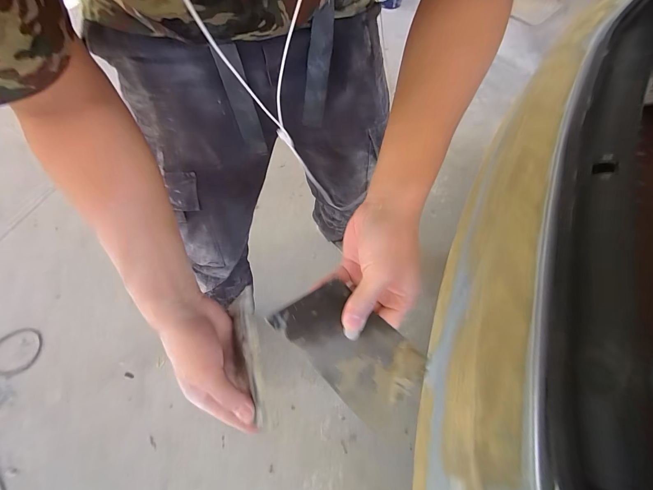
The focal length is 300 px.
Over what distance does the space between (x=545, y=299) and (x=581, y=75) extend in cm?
51.6

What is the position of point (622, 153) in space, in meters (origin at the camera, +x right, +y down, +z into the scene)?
(0.473, -0.147, 0.479)

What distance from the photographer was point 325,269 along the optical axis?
1.08 meters

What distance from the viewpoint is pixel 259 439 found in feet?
2.84

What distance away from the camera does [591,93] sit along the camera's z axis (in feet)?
1.81

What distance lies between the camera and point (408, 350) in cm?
26.1

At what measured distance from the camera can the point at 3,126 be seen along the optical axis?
4.379 ft

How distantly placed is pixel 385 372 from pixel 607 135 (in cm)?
55.4

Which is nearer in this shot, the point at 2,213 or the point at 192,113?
the point at 192,113

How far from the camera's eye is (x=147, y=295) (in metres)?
0.28

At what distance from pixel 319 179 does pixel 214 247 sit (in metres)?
0.26

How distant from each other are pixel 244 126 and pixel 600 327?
55.6 centimetres

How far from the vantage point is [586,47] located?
2.121ft

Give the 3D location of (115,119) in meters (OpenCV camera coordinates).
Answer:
(-0.206, -0.122, 0.292)

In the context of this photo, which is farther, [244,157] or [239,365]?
[244,157]

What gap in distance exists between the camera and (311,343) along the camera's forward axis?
0.26 meters

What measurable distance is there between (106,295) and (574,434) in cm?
122.8

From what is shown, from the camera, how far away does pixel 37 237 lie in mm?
1167

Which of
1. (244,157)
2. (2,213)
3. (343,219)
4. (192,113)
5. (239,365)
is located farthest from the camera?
(2,213)

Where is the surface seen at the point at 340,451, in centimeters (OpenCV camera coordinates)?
(4.0, 58.1, 84.5)

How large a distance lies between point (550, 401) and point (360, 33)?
537 mm

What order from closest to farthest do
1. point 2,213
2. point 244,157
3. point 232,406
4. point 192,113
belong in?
point 232,406 → point 192,113 → point 244,157 → point 2,213
